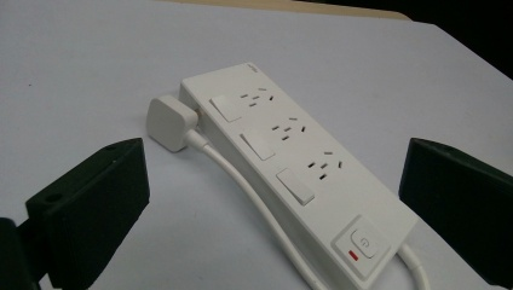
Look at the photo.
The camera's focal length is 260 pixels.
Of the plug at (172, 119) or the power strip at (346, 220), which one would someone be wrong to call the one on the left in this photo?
The power strip.
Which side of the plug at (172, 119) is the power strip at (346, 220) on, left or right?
Right.
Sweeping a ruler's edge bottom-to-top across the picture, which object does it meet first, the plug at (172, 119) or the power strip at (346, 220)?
The power strip.
